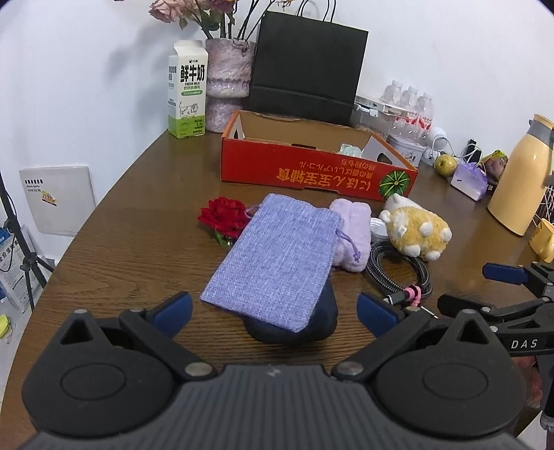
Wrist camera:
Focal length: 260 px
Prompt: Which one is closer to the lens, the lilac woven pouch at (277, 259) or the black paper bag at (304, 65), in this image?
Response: the lilac woven pouch

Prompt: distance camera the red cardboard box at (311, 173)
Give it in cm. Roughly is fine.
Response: 39 centimeters

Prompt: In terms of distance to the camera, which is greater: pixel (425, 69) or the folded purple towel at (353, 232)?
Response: pixel (425, 69)

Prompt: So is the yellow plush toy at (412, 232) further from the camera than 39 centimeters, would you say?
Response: no

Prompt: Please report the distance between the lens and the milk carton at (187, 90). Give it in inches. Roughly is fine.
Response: 19 inches

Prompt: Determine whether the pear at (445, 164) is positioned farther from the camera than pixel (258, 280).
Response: yes

